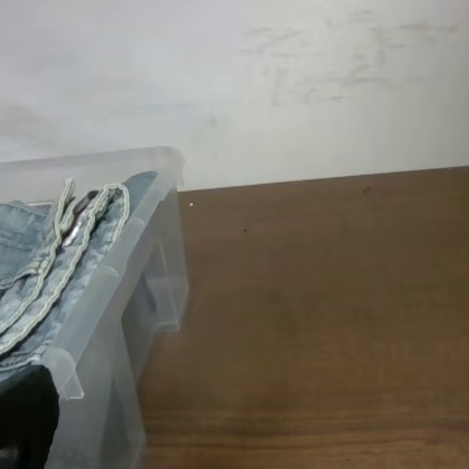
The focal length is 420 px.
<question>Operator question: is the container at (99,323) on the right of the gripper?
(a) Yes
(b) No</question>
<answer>b</answer>
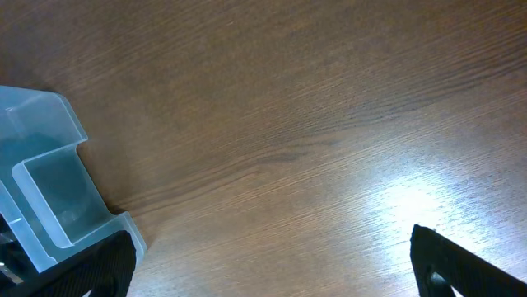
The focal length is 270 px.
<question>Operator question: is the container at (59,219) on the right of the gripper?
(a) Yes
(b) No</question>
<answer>b</answer>
